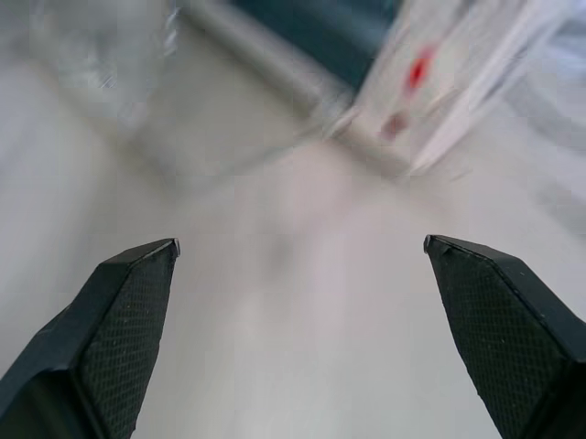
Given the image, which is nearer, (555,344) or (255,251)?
(555,344)

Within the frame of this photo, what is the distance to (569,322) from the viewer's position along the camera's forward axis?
0.199 ft

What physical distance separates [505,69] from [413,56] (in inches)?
2.48

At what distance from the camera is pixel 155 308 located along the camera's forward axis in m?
0.085

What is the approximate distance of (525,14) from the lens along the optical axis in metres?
0.176

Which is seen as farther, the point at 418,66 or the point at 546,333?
the point at 418,66

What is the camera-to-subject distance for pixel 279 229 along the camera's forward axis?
231mm

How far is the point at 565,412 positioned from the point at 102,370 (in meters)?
0.077

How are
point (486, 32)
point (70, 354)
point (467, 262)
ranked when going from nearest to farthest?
point (70, 354) < point (467, 262) < point (486, 32)

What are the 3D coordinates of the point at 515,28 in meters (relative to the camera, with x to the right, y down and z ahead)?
(0.116, -0.097, 0.181)

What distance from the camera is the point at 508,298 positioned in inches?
2.68

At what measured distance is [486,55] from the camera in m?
0.193

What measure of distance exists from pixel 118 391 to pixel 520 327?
7.5 cm

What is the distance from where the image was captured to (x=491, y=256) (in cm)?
7.7

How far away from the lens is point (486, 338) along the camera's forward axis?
0.245 ft

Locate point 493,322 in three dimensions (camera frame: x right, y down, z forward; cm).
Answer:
(4.2, 2.1, 7.2)

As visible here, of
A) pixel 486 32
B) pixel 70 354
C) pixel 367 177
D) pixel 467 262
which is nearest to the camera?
pixel 70 354

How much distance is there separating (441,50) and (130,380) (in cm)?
22.2

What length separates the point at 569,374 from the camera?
0.183ft

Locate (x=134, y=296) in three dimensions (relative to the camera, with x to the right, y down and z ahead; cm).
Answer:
(-3.1, 1.6, 7.3)

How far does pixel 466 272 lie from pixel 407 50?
0.594ft

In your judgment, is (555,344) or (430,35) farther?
(430,35)

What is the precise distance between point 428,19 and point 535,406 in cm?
21.0
